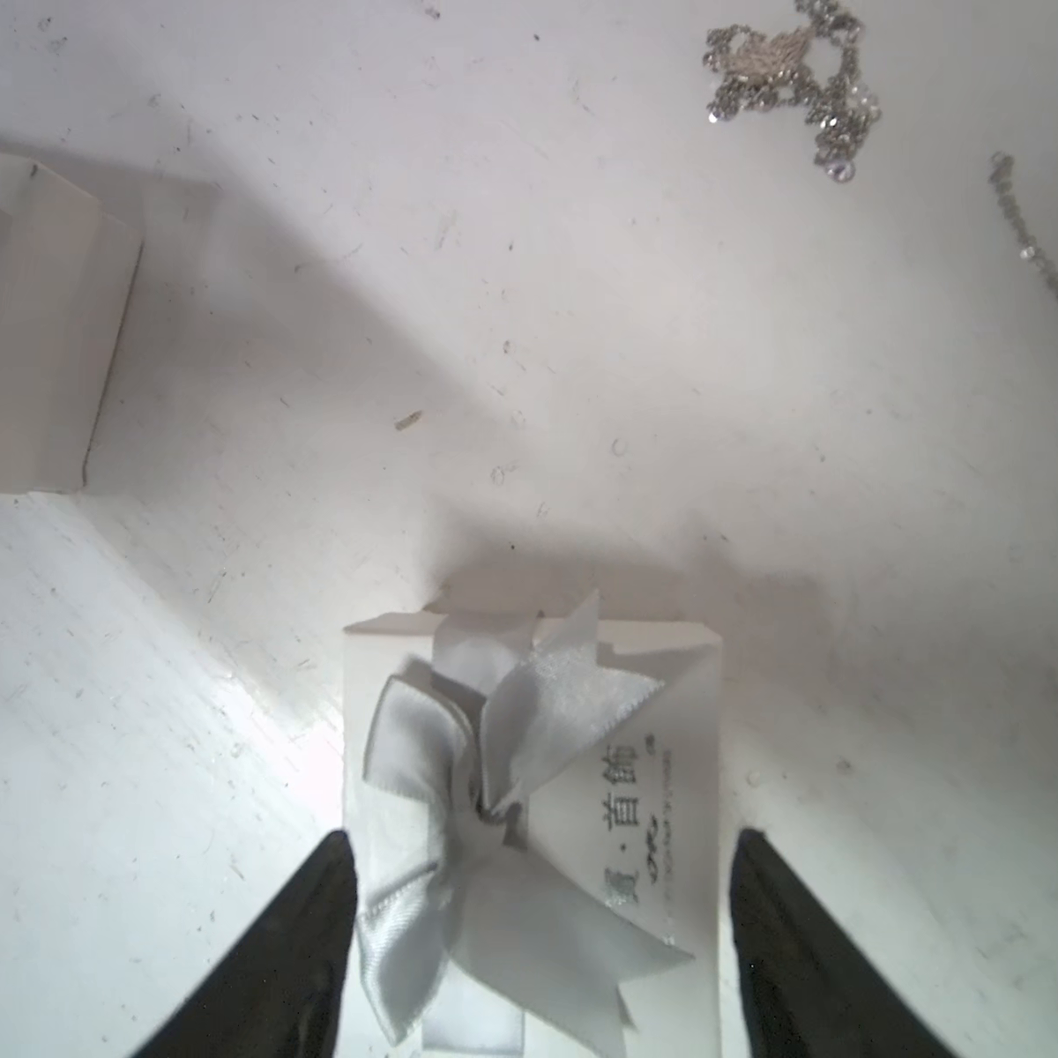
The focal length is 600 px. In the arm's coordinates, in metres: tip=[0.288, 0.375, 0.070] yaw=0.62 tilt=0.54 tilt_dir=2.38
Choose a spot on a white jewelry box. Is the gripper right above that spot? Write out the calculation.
White jewelry box: pixel (626, 825)
Going straight down, the gripper lands at: (558, 811)
Gap right in the image ≈ 0.013 m
Gap up in the image ≈ -0.003 m
Image right, in the arm's axes = (cos(yaw), sin(yaw)) = (cos(0.62), sin(0.62)) = (0.814, 0.581)
Image up, in the arm's axes = (-sin(yaw), cos(yaw)) = (-0.581, 0.814)
Move = gap right * image right + gap up * image up = 0.013 * (0.814, 0.581) + (-0.003) * (-0.581, 0.814) = (0.012, 0.005) m
New position = tip + move = (0.288, 0.375) + (0.012, 0.005) = (0.300, 0.380) m
Length of the move = sqrt(0.012^2 + 0.005^2) = 0.013 m
Lined up (within 0.02 m)? 0.013 < 0.02, so yes
